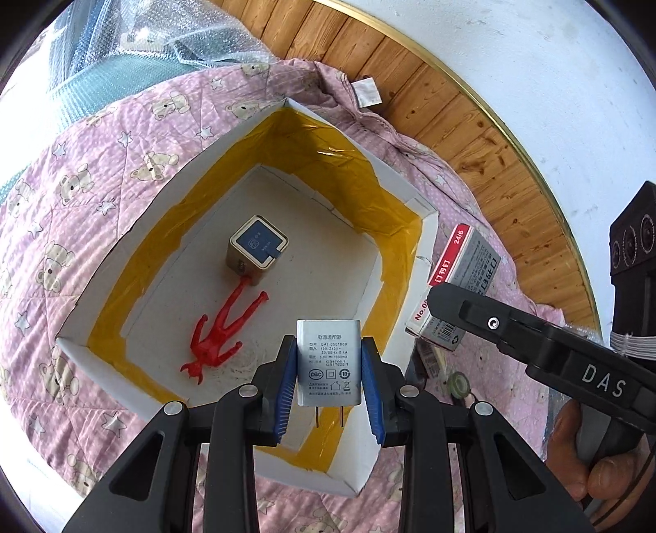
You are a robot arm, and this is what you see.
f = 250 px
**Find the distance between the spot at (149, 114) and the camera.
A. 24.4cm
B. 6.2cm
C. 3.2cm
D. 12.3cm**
A

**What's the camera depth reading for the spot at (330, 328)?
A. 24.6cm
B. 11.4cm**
B

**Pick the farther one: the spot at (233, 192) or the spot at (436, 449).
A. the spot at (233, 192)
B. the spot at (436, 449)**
A

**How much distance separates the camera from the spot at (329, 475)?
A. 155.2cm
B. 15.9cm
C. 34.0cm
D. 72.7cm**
B

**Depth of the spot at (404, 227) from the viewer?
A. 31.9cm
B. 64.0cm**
A

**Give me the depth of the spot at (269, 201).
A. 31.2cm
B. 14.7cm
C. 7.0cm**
A

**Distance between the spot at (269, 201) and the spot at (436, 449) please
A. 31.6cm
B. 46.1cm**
A

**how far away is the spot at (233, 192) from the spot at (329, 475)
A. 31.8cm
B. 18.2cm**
A

